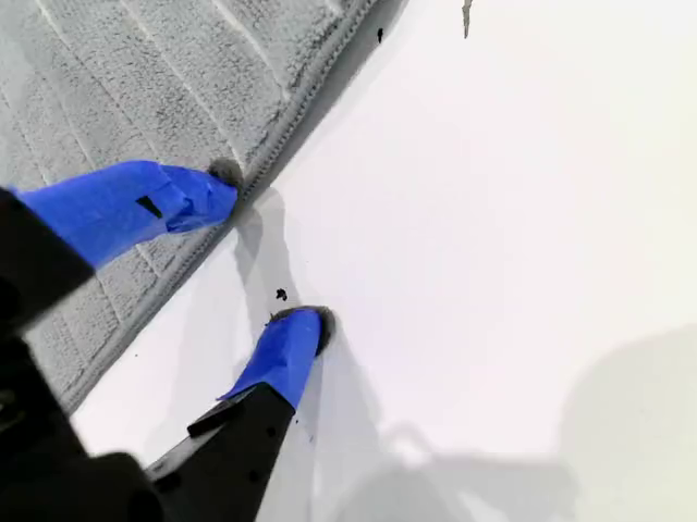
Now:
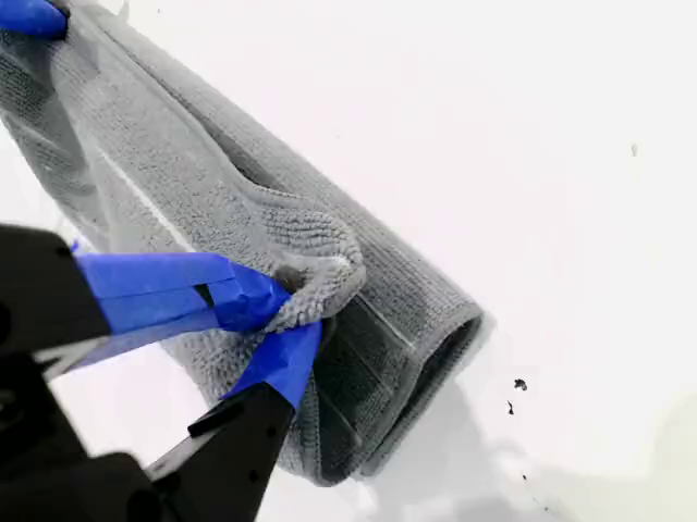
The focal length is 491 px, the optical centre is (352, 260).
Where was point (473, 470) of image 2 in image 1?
hidden
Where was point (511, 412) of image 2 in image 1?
hidden
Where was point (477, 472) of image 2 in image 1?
hidden
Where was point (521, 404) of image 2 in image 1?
hidden
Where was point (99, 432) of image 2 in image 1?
out of view
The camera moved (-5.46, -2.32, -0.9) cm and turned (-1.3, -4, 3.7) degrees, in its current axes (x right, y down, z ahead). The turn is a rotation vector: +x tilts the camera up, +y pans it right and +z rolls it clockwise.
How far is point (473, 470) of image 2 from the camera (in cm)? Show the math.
In image 1: hidden, so can't triangulate
Depth by eye ~ 16.5 cm
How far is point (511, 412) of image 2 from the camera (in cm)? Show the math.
In image 1: hidden, so can't triangulate
Depth by eye ~ 15.5 cm
